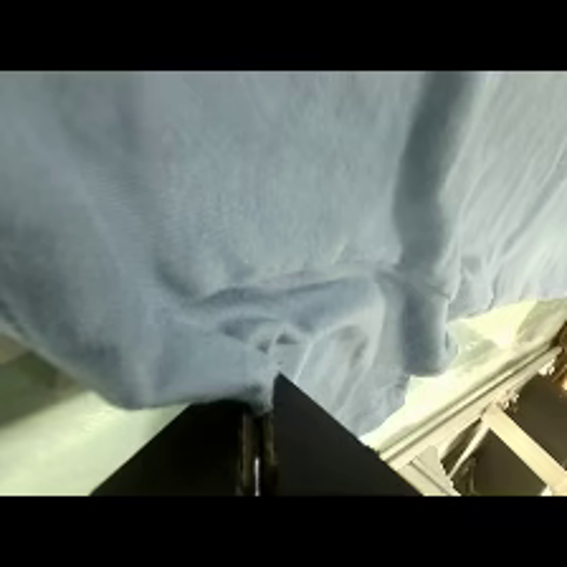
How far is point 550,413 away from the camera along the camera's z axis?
1.887ft

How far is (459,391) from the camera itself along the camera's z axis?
46.3cm

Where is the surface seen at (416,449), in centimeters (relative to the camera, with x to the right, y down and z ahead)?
(10.6, 10.9, 42.2)

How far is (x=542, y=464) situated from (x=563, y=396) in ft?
0.36

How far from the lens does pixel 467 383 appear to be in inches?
18.38

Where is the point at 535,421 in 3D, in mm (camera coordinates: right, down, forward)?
(255, 121, 572)

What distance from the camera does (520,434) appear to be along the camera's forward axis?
53.8cm

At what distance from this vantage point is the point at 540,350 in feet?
2.11

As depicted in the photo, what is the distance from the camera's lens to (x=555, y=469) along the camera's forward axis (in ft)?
1.64

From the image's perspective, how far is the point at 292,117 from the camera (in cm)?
13.3

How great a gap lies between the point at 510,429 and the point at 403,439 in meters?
0.17

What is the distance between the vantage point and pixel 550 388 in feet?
1.97

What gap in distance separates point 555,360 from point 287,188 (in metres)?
0.66

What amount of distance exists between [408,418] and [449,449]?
19.0cm

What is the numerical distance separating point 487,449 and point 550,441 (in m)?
0.07

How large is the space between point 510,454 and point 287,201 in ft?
1.66

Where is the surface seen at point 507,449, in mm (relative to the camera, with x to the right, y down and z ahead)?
(228, 146, 569)

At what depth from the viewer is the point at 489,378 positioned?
20.71 inches
